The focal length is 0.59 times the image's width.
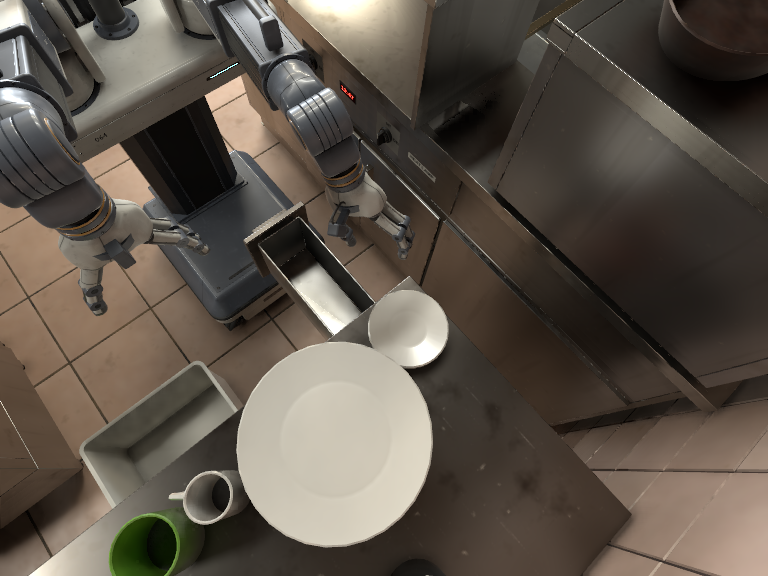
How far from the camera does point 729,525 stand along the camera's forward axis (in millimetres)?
565

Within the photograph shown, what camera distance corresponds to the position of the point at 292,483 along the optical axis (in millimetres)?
624

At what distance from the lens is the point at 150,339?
173.6cm

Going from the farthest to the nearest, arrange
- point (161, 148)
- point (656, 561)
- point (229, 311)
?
point (229, 311) → point (161, 148) → point (656, 561)

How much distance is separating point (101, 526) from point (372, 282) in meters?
1.282

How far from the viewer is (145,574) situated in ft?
2.103

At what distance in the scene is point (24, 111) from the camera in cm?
37.2

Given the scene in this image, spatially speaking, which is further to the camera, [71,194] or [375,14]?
[375,14]

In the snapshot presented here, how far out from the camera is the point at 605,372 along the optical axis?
1.076 m

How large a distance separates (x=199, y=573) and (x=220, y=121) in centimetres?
192.5

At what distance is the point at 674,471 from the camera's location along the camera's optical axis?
2.540 feet

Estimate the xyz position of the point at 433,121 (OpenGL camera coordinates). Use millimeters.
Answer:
(111, 373, -1029)

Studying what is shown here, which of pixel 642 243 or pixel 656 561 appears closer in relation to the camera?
pixel 656 561

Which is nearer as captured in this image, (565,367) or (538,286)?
(538,286)

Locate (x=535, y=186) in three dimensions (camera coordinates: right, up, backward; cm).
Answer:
(27.6, 18.5, -83.7)

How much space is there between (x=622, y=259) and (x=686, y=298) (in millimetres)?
112

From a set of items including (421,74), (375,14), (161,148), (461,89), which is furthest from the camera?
(161,148)

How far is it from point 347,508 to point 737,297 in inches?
24.26

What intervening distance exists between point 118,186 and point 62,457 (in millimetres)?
1112

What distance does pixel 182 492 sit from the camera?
0.672 meters

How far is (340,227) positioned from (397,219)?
0.107m

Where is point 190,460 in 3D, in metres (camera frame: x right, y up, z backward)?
(-0.314, -0.279, -0.744)

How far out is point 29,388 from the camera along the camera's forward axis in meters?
1.544
